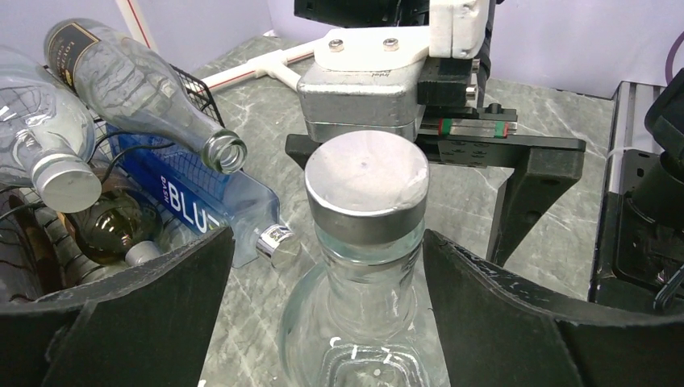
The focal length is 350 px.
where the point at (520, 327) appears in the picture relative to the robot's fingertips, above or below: Below.
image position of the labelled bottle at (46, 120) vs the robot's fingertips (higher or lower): Higher.
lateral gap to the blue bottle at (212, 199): Left by 11 centimetres.
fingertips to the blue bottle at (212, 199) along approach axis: 11 centimetres.
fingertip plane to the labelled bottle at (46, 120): 13 centimetres.
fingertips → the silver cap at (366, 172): 7 centimetres.
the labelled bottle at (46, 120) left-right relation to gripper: Left.
